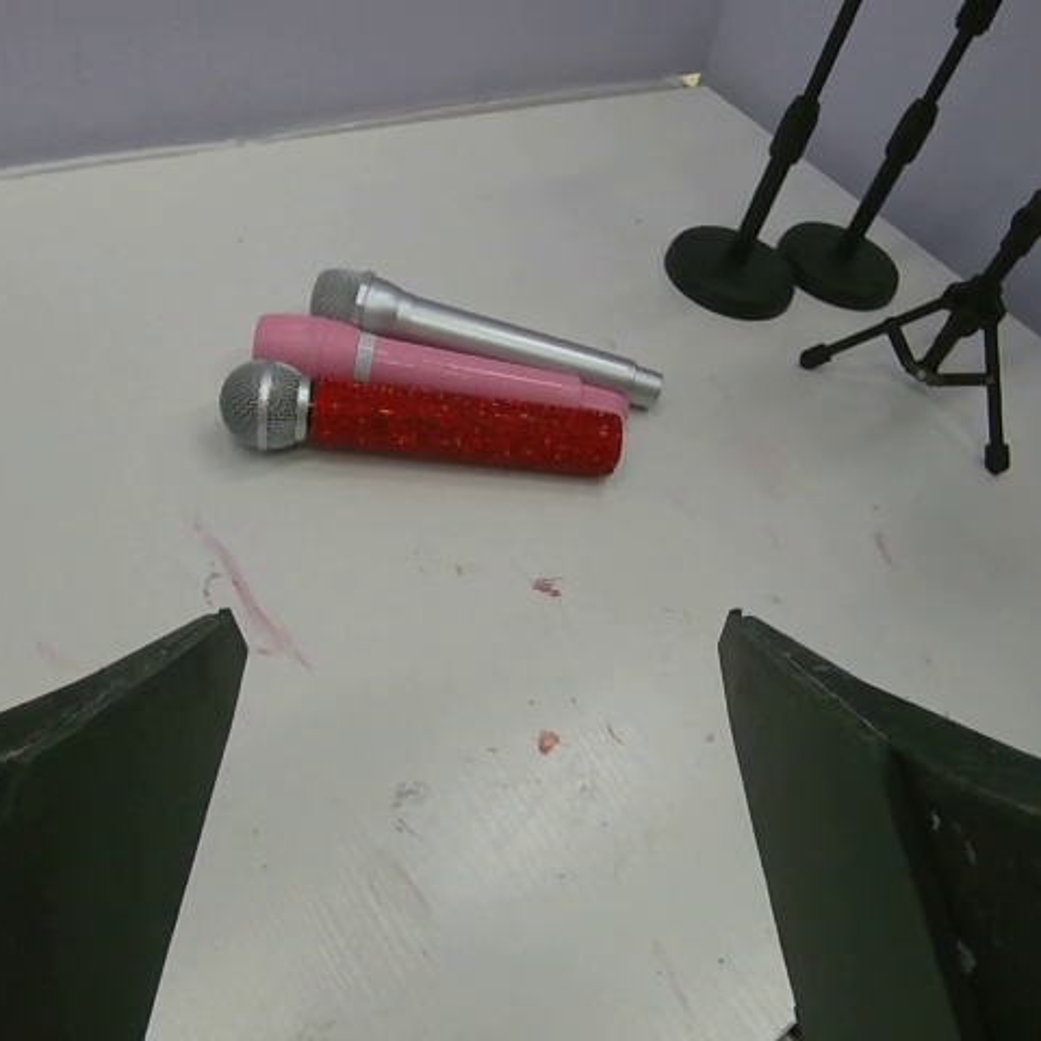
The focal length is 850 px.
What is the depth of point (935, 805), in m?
0.07
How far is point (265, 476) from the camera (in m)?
0.48
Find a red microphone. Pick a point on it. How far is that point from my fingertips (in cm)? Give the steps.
Where the fingertips would meet: pixel (479, 638), depth: about 14.9 cm
Red microphone: pixel (276, 410), depth: about 46.2 cm
Ahead = object depth - fingertip depth = 46.2 - 14.9 = 31.3 cm
Right of the fingertips: about -12.4 cm
Down from the fingertips: about -8.4 cm
Distance = sqrt(ahead^2 + right^2 + down^2) = sqrt(31.3^2 + (-12.4)^2 + (-8.4)^2) = 34.7 cm
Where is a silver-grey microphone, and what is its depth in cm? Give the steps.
Position in the image: (358, 298)
Opposite edges: (315, 284), (655, 397)
Apparent span = sqrt((655 - 315)^2 + (397 - 284)^2) = 358 px
Physical span: about 23.1 cm
Distance = focal length * physical span / apparent span = 850 * 23.1 / 358 = 54.8 cm
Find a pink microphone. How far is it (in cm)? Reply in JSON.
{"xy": [328, 348], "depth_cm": 50.3}
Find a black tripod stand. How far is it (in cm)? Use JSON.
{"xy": [974, 304], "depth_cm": 58.1}
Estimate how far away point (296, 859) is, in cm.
36.1
